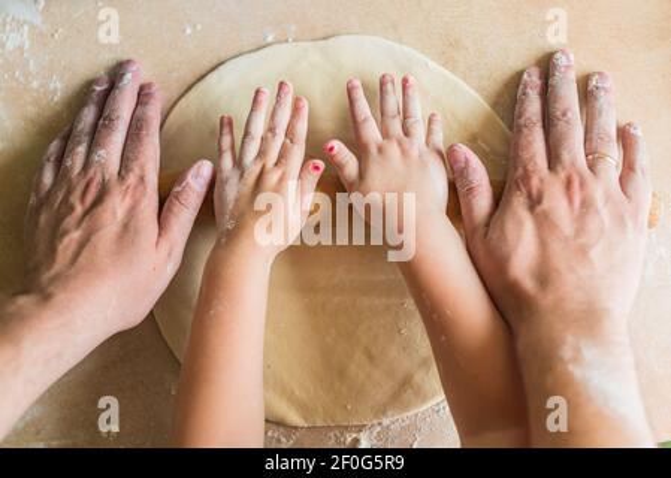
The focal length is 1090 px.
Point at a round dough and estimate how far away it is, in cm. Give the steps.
Pixel: (325, 287)
Opposite edges: (319, 42), (334, 421)
Apparent size = sqrt((334 - 319)^2 + (421 - 42)^2) = 379 px
True size: about 27.0 cm
Depth = focal length * true size / apparent size = 1090 * 27.0 / 379 = 77.7 cm
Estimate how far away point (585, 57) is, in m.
0.82
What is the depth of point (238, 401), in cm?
69.8
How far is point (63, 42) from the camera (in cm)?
82.5
